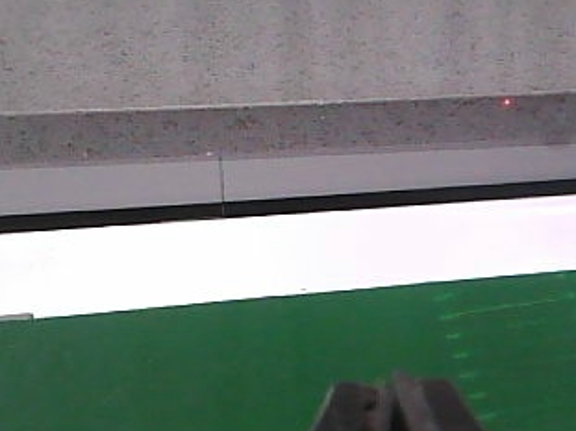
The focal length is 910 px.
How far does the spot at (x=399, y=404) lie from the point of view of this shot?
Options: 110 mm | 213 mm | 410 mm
110 mm
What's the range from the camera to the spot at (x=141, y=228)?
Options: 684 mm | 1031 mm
684 mm
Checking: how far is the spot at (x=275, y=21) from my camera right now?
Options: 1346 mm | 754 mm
754 mm
